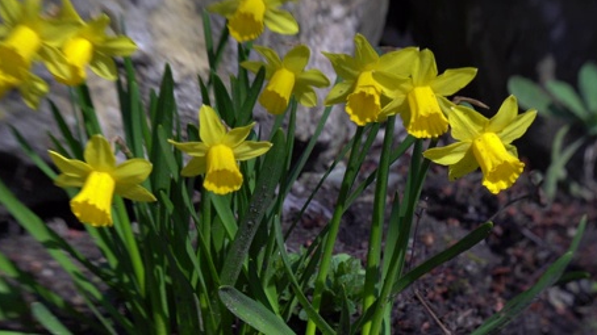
> Does the width of the yellow daffodil @ (485,145) exceed 0.03 metres?
yes
> What is the distance between the camera and the green leaf @ (443,256)?
0.651 metres
> What length does the flower center @ (496,162) have?
0.030 metres
> Distance of the flower center @ (496,162) from the lens?
0.621 metres
